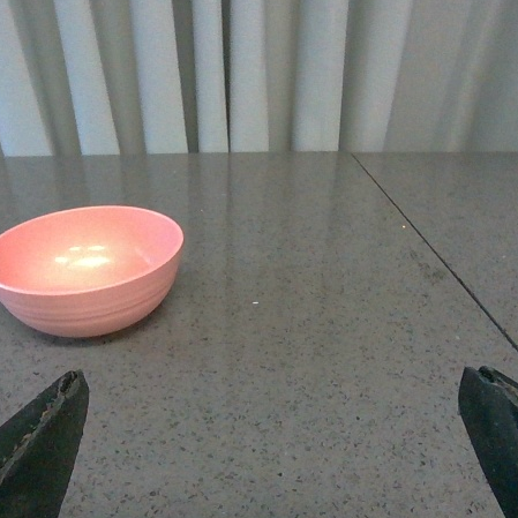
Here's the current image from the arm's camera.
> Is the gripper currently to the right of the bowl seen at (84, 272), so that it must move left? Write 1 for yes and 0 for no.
1
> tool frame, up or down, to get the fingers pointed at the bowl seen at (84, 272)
down
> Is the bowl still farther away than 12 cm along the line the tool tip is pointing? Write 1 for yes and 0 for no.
1
